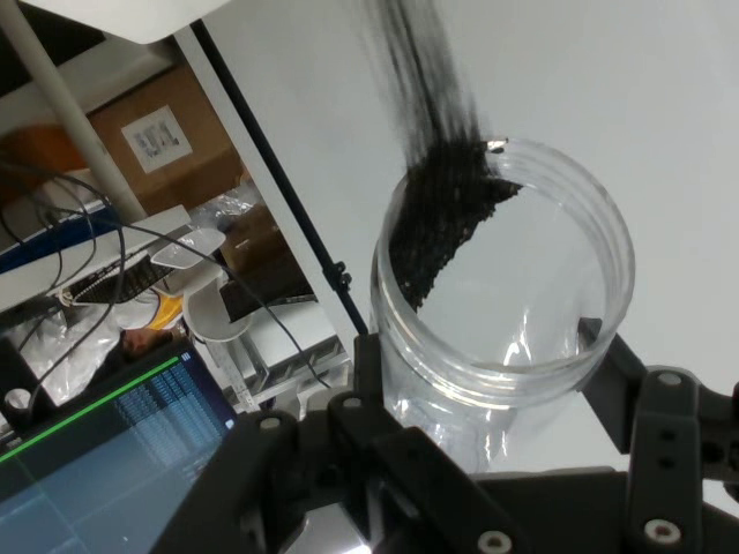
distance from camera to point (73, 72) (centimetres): 116
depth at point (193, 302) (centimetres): 247
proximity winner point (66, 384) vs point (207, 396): point (207, 396)
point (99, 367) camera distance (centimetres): 232
